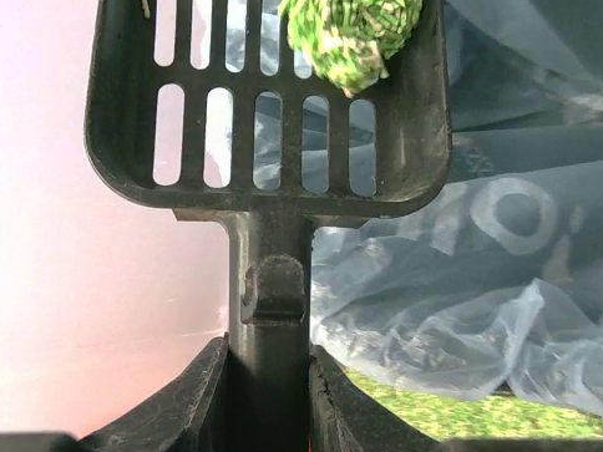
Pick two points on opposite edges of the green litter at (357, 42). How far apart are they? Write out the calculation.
Actual size ≈ 3.6 cm
Endpoints: (289, 42), (404, 42)
Size in the image = 404 - 289 = 115 px
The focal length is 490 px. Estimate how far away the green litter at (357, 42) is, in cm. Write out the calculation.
Distance from the camera = focal length * actual size / size in the image = 490 * 3.6 / 115 = 15.3 cm
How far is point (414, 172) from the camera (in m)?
0.148
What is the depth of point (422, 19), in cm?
14.7
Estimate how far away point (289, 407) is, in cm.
12.3
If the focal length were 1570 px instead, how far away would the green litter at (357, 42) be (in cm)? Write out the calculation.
Distance from the camera = focal length * actual size / size in the image = 1570 * 3.6 / 115 = 49.1 cm
